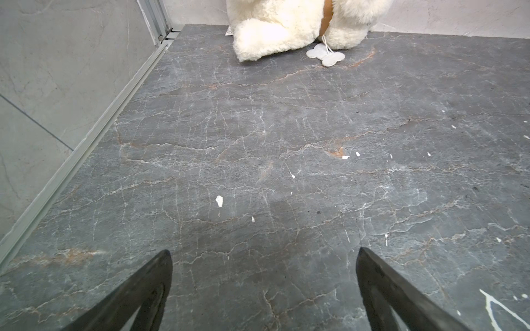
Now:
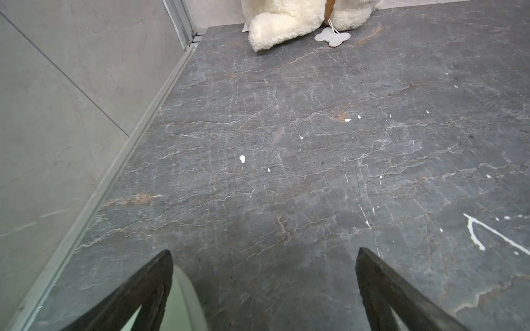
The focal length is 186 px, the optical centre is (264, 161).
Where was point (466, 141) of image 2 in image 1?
[471, 193]
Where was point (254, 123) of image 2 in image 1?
[236, 152]
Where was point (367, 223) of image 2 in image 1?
hidden
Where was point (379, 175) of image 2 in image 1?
[384, 233]
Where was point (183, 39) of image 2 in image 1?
[155, 34]
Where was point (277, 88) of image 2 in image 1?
[265, 109]
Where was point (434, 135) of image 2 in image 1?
[438, 184]
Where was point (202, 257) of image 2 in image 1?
out of view
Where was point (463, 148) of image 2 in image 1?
[470, 202]
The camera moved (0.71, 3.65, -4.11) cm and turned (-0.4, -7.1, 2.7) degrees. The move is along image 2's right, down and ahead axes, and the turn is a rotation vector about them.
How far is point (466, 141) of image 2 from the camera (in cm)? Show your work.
In image 1: (471, 193)
Lens distortion: small
Without the rotation = (471, 193) rotated by (0.4, 7.1, -2.7) degrees = (532, 185)
Shift in x = 532 − 466 = 66 px
Pixels from centre = 532 − 264 = 268 px
Depth = (focal length × move right − pixels from centre × move ahead) / shift = (186 × 0.71 − 268 × (-4.11)) / 66 = (132.06 − (-1101.48)) / 66 = 1233.54 / 66 = 18.7 cm
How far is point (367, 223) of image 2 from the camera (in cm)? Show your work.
In image 1: hidden, so can't triangulate
Depth ≈ 15.8 cm
